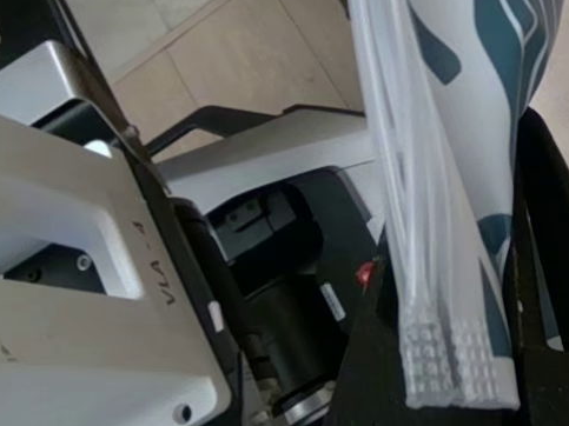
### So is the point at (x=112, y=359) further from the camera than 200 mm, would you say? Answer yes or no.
Yes

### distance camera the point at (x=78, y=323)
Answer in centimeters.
About 38.0 cm

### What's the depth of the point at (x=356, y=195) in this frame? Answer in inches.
About 32.6 in

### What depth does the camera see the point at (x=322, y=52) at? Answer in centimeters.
About 116.5 cm

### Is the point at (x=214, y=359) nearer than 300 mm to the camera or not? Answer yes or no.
No

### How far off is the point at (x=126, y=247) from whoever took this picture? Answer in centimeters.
About 47.3 cm

